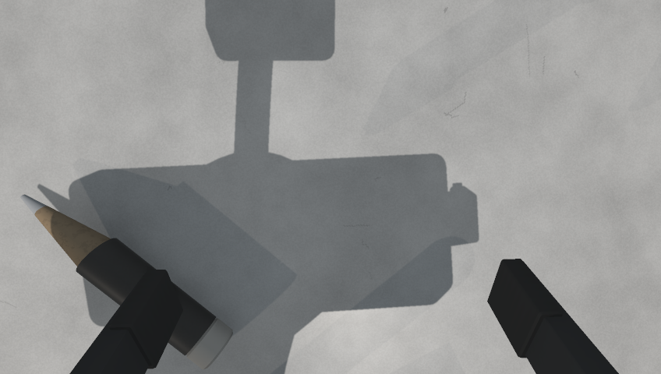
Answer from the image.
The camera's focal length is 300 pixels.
Q: Distance of the marker at (123, 275) from the lens? Give it in cm.
A: 12.5
Q: Straight-line distance, the point at (521, 54) to the marker at (123, 275)? Give it in cm.
A: 20.5
Q: Guess how far the point at (196, 353) is from the lens. Give it in cm.
A: 12.7
Q: Estimate how far the point at (307, 365) lies from the point at (250, 315) in the physical scene. Give it in cm.
A: 3.8
Q: Please report the distance between the lens and the point at (17, 243). Give it in cm.
A: 14.0
Q: Could you tell me how far apart the point at (196, 353) and the point at (17, 243) really are? Give it in cm.
A: 9.9
